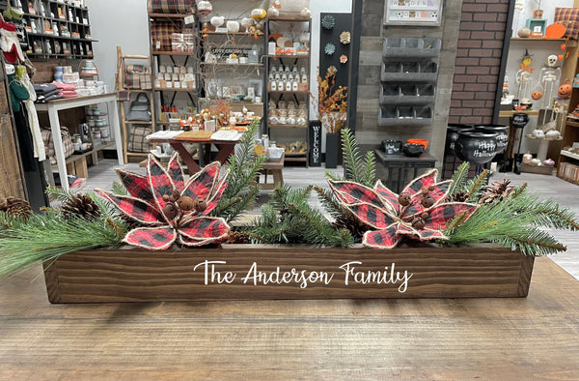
> Measure longest side of the red and black plaid poinsettia at (401, 210). Report lengths in cm. Roughly is fine. Return JSON.
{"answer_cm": 23}
> Measure longest side of the pine cone at (80, 207). Report lengths in cm. Roughly is fine. Return JSON.
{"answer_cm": 7}
> Measure longest side of the dark stained wood box at (288, 283). Report lengths in cm. Roughly is fine. Return JSON.
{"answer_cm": 83}
> depth of the red and black plaid poinsettia at (401, 210)
Report lengths in cm. Roughly is fine. Return JSON.
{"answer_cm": 105}
